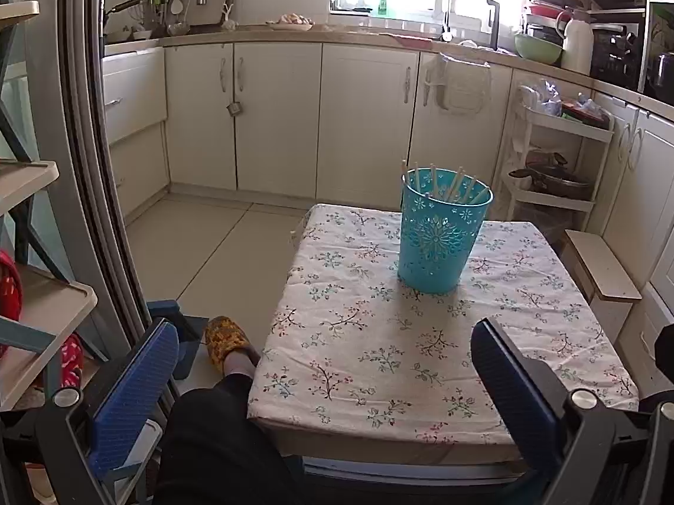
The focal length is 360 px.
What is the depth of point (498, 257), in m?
0.610
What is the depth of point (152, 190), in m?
1.569
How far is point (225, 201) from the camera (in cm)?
169.3
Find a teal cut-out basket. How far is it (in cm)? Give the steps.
Location: (438, 233)
Endpoints: (401, 225), (475, 240)
Apparent span = sqrt((475 - 401)^2 + (240 - 225)^2) = 76 px
Physical span ≈ 10.8 cm
Distance from the camera = focal length * physical span / apparent span = 360 * 10.8 / 76 = 51.2 cm
